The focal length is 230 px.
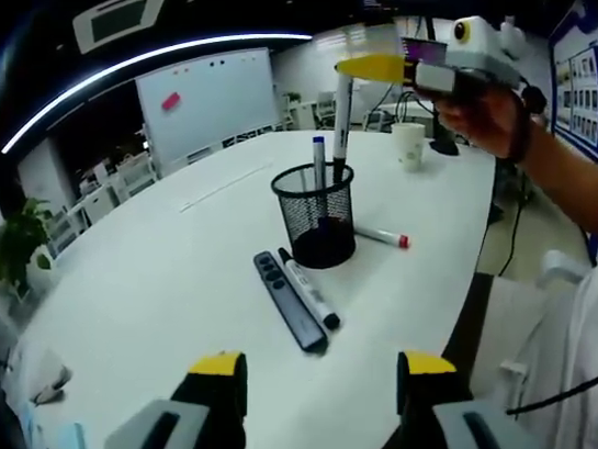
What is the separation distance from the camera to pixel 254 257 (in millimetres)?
287

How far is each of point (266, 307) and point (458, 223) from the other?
0.926 ft

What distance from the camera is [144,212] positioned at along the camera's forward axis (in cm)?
62.7

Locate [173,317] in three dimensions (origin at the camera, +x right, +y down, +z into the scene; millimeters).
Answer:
(-159, 111, 240)

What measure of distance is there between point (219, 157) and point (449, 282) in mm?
1012

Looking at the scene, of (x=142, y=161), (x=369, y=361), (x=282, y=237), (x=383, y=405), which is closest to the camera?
(x=383, y=405)

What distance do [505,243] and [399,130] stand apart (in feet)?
4.747

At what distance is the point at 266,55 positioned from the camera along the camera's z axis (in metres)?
1.287

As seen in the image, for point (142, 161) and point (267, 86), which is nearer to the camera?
point (267, 86)

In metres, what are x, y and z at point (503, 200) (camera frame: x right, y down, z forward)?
(1.889, -0.280, 1.527)

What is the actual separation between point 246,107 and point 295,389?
155.4cm

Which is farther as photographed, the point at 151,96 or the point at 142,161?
the point at 142,161

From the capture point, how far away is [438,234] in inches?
10.50

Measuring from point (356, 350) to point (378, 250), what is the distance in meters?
0.133

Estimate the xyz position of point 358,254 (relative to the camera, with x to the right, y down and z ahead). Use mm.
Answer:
(71, 35, 271)

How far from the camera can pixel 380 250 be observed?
0.267 metres

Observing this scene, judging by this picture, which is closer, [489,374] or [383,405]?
[383,405]

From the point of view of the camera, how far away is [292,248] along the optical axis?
0.275 m

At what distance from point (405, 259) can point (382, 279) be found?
0.137 ft

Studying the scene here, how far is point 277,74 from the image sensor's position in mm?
5307

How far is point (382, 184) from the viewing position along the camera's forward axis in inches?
16.44

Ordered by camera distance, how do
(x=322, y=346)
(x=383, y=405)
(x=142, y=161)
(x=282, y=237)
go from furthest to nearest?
(x=142, y=161) > (x=282, y=237) > (x=322, y=346) > (x=383, y=405)

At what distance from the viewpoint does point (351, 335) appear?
7.16 inches
